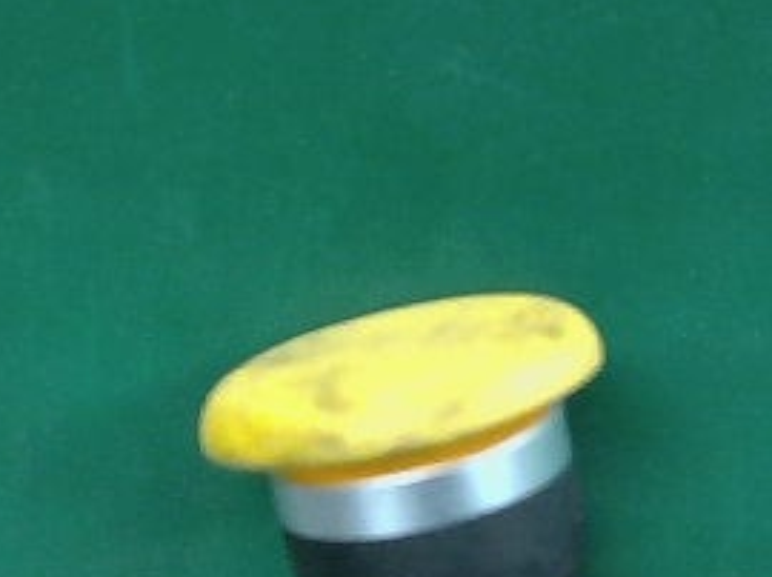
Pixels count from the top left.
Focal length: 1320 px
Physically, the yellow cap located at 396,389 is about 39 millimeters in length.
